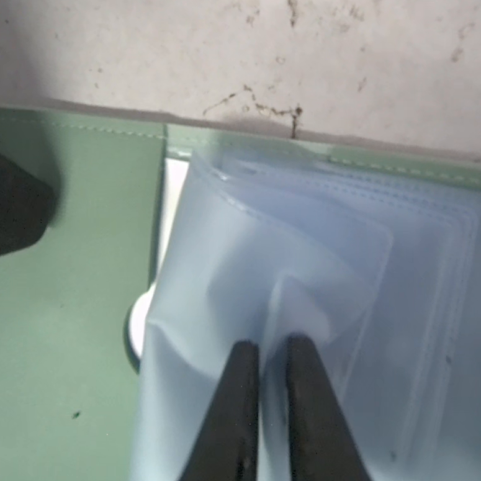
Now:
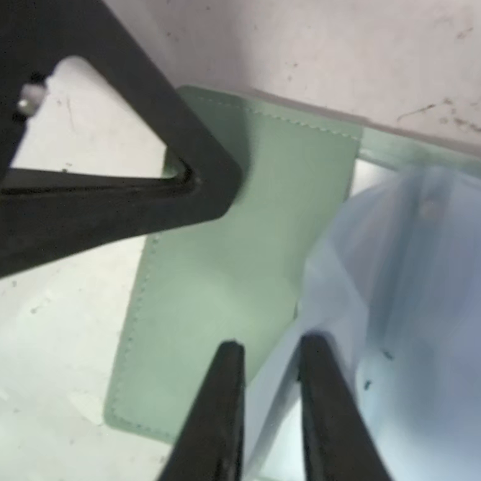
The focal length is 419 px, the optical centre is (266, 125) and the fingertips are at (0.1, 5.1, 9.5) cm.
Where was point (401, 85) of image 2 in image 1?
[203, 77]
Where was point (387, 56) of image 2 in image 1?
[186, 49]
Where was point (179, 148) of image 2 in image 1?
out of view
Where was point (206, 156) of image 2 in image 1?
out of view
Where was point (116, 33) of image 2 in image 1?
out of view
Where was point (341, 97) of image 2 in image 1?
[148, 98]
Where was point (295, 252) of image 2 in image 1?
[118, 266]
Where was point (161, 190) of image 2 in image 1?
out of view
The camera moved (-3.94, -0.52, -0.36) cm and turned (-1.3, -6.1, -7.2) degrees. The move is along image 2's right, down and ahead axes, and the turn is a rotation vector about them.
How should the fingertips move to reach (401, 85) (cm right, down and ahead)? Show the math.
Match in image 1: (203, 77)
Lens distortion: small
Without the rotation = (203, 77) rotated by (1.3, 6.1, 7.2) degrees = (255, 63)
Disparity in x = 255 - 401 = -146 px
Pixels from centre = 255 - 266 = -11 px
Depth = (focal length × move right - pixels from centre × move ahead) / disparity = (419 × (-3.94) - (-11) × (-0.36)) / (-146) = (-1650.86 - 3.96) / (-146) = -1654.82 / (-146) = 11.3 cm
Right of the camera = (x - centre x) × depth / focal length = (401 - 266) × 11.3 / 419 = 3.6 cm
Down from the camera = (y - centre y) × depth / focal length = (85 - 125) × 11.3 / 419 = -1.1 cm
Offset = (right, down, depth) - fingertips = (3.6, -1.1, 11.3) - (0.1, 5.1, 9.5) = (3.5, -6.2, 1.8) cm
Between the fingers? no
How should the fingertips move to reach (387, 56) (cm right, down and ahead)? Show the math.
Match in image 1: (186, 49)
Lens distortion: small
Without the rotation = (186, 49) rotated by (1.3, 6.1, 7.2) degrees = (242, 34)
Disparity in x = 242 - 387 = -145 px
Pixels from centre = 242 - 266 = -24 px
Depth = (focal length × move right - pixels from centre × move ahead) / disparity = (419 × (-3.94) - (-24) × (-0.36)) / (-145) = (-1650.86 - 8.64) / (-145) = -1659.5 / (-145) = 11.4 cm
Right of the camera ≈ 3.3 cm
Down from the camera ≈ -1.7 cm
Offset = (right, down, depth) - fingertips = (3.3, -1.7, 11.4) - (0.1, 5.1, 9.5) = (3.2, -6.8, 1.9) cm
Between the fingers? no
